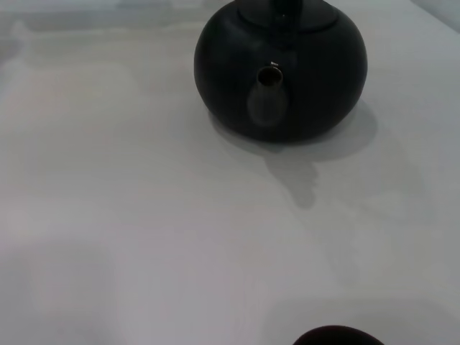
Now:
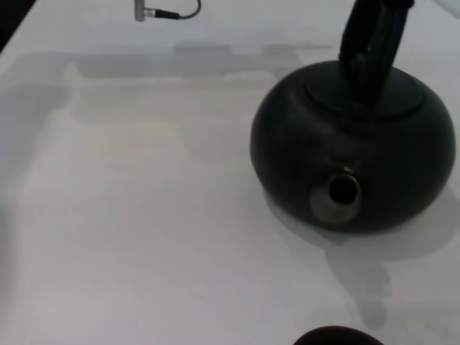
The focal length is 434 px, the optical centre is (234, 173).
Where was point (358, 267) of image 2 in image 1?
[292, 168]
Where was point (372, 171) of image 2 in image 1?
[297, 76]
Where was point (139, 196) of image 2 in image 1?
[94, 126]
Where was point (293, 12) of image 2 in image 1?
out of view
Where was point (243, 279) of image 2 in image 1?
[194, 182]
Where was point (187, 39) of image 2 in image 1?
out of view
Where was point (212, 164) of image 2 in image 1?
[161, 98]
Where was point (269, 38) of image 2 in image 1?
out of view
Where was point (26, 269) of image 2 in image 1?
out of view
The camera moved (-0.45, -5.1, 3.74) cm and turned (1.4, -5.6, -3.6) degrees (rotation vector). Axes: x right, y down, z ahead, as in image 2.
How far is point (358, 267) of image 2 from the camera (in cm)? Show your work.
In image 1: (292, 168)
Lens distortion: small
With the camera's turn undone = (292, 168) rotated by (-1.4, 5.6, 3.6) degrees = (336, 184)
Shift in y = 184 - 267 = -83 px
Pixels from centre = 184 - 173 = 11 px
Depth = (focal length * move down - pixels from centre * move ahead) / shift = (434 * (-5.1) - 11 * 3.74) / (-83) = (-2213.4 - 41.14) / (-83) = -2254.54 / (-83) = 27.2 cm
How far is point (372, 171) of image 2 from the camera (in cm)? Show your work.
In image 1: (297, 76)
Lens distortion: small
With the camera's turn undone = (297, 76) rotated by (-1.4, 5.6, 3.6) degrees = (346, 91)
Shift in y = 91 - 171 = -80 px
Pixels from centre = 91 - 173 = -82 px
Depth = (focal length * move down - pixels from centre * move ahead) / shift = (434 * (-5.1) - (-82) * 3.74) / (-80) = (-2213.4 - (-306.68)) / (-80) = -1906.72 / (-80) = 23.8 cm
